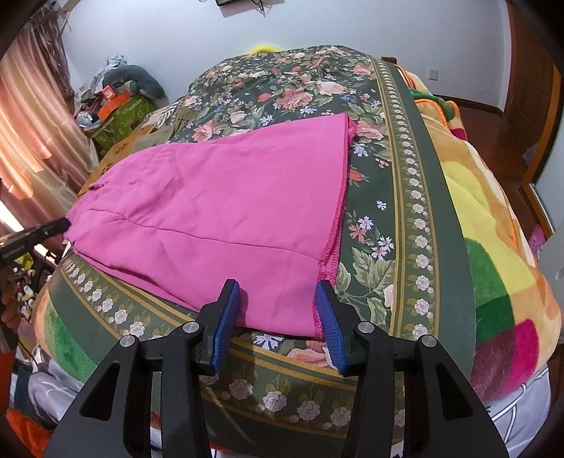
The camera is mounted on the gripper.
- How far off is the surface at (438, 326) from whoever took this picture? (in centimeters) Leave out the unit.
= 10.1
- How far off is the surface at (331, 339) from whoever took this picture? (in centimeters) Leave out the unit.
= 8.0
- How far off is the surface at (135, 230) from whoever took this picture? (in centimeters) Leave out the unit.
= 15.4
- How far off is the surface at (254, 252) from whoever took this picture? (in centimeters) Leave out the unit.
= 13.7
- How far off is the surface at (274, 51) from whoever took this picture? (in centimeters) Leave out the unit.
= 108.8
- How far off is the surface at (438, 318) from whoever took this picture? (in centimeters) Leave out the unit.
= 10.4
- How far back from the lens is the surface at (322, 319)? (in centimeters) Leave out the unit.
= 9.8
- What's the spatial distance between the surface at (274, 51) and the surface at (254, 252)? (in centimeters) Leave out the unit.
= 156.6
